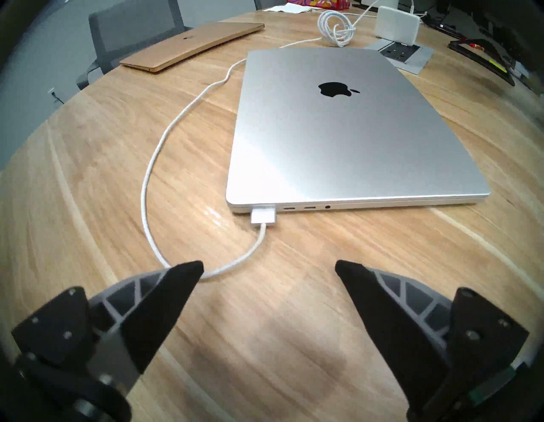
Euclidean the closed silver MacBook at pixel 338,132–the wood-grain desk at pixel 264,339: 6.8 in
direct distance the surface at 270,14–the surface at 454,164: 29.3 in
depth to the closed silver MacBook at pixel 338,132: 7.2 in
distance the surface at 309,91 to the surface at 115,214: 9.3 in
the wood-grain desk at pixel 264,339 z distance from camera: 4.5 in
